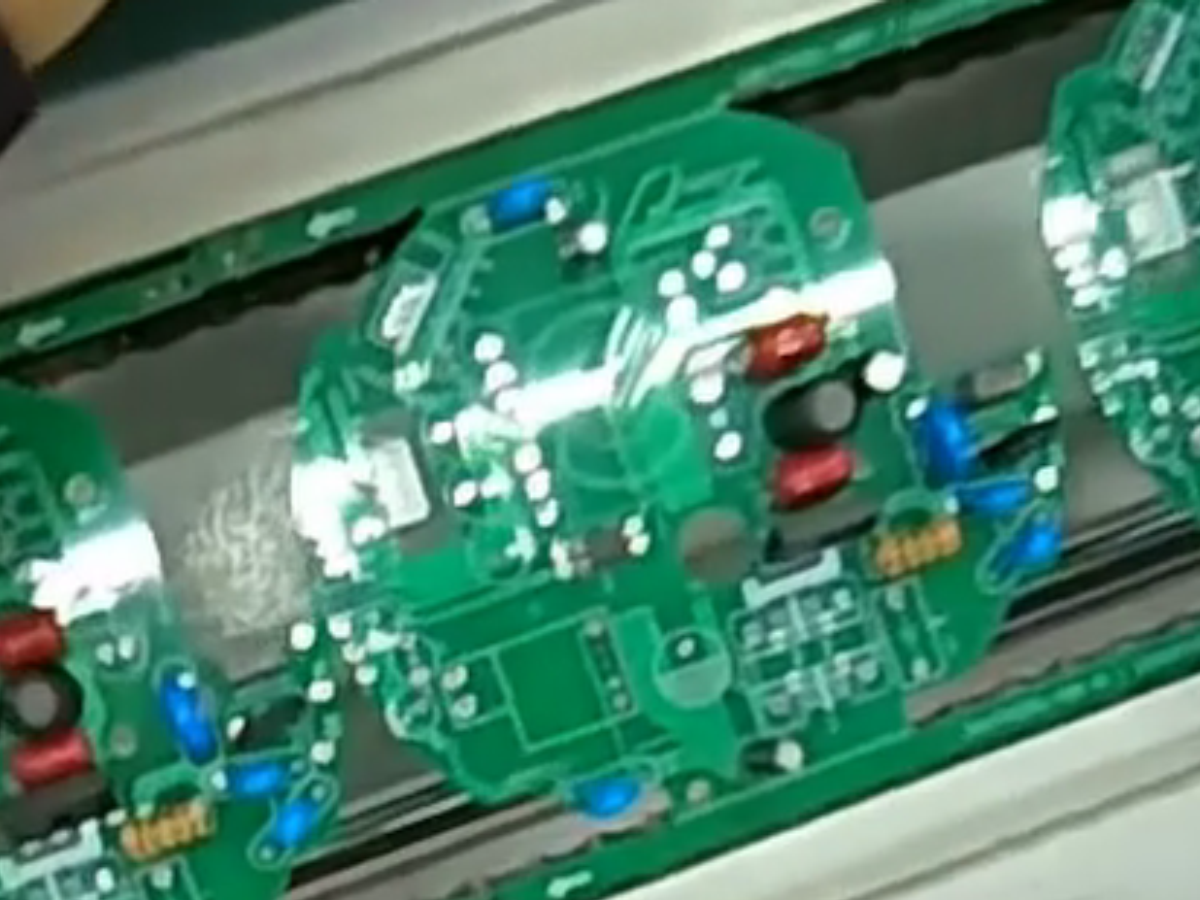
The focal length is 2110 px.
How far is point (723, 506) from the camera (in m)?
0.265
